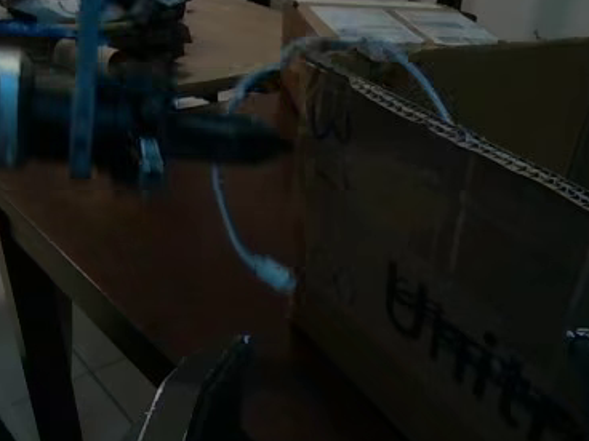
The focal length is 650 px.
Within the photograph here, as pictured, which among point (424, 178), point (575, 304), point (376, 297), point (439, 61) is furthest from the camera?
point (439, 61)

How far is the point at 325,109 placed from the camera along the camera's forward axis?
0.332m

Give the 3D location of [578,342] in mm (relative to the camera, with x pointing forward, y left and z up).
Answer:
(99, -45, -20)

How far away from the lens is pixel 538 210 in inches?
8.70

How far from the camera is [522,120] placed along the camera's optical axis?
47.2 centimetres

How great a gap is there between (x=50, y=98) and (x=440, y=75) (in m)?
0.222

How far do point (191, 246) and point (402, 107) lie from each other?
0.290 m

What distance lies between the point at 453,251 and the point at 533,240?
0.150 feet

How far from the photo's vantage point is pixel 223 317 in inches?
17.60

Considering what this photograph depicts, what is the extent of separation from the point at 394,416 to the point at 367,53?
0.200m

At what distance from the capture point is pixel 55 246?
20.83 inches

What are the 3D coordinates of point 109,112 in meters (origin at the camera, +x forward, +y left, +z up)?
(0.341, 0.092, 0.054)

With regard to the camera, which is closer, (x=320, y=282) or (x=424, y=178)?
(x=424, y=178)

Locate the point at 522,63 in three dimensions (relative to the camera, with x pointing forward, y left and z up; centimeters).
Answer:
(44.4, -15.8, 11.0)

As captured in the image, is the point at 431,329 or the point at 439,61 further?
the point at 439,61

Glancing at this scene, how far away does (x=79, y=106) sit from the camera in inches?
13.28

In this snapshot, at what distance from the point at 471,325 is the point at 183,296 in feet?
0.828

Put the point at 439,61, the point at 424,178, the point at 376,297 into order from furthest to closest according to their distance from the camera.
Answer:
1. the point at 439,61
2. the point at 376,297
3. the point at 424,178

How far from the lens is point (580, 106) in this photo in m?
0.507

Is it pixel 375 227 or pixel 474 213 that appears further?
pixel 375 227

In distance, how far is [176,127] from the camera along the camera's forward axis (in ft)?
1.113

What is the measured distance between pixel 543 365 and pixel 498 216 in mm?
59

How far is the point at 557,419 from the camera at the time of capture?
0.772 feet
